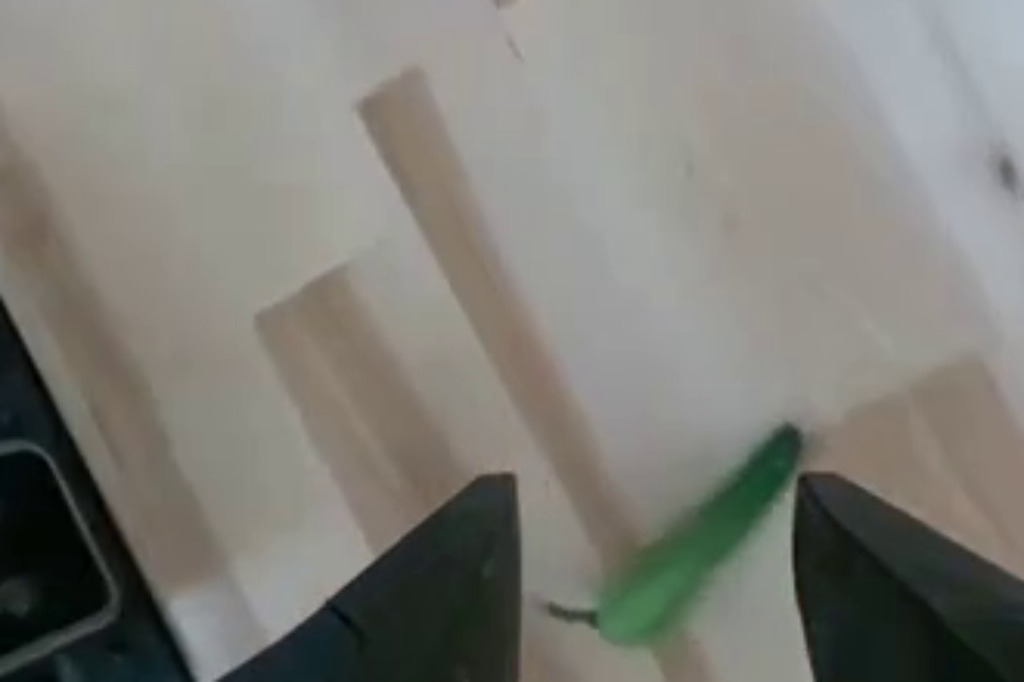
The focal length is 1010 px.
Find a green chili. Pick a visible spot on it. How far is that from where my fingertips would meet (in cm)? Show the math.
Where the fingertips would meet: pixel (663, 523), depth: about 10.9 cm
Green chili: pixel (690, 547), depth: about 18.8 cm
Ahead = object depth - fingertip depth = 18.8 - 10.9 = 7.9 cm
Right of the fingertips: about 1.3 cm
Down from the fingertips: about 1.8 cm
Total distance = sqrt(ahead^2 + right^2 + down^2) = sqrt(7.9^2 + 1.3^2 + 1.8^2) = 8.2 cm
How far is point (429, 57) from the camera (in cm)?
19.5
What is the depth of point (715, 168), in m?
0.183
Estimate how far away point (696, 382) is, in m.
0.188
